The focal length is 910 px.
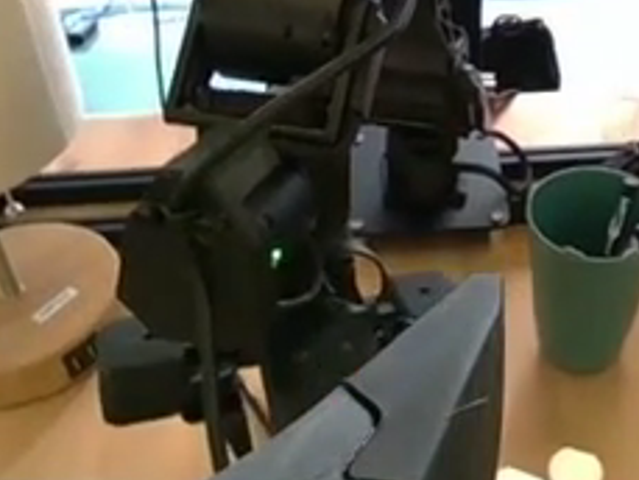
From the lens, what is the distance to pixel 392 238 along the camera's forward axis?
2.323ft

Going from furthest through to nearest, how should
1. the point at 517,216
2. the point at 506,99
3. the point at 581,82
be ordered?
1. the point at 581,82
2. the point at 506,99
3. the point at 517,216

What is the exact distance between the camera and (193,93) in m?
0.404

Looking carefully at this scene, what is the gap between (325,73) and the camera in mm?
372

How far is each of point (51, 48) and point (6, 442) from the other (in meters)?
0.251

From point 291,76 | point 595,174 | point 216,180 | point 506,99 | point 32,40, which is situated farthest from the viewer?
point 506,99

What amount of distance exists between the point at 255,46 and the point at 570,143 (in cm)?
44.2

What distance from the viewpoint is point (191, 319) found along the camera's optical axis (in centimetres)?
38.0

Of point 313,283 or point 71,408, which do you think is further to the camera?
point 71,408

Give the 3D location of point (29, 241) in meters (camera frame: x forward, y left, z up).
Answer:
(0.698, 0.202, 0.001)

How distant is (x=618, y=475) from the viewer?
0.541 meters

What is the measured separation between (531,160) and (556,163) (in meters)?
0.021

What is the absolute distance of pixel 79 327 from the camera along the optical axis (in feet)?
2.085

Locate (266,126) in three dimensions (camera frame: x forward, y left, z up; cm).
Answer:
(37.9, 2.0, 4.7)

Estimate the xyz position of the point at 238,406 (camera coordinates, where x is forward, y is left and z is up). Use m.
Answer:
(0.445, 0.035, -0.077)

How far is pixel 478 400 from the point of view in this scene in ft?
0.264

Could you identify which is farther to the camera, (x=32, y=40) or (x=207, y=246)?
(x=32, y=40)

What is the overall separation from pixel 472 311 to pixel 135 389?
1.213ft

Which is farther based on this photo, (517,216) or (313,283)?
(517,216)

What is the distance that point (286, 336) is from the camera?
1.386ft

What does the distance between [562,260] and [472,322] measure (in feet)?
1.497

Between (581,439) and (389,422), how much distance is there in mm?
530

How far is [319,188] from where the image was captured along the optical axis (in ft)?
1.352
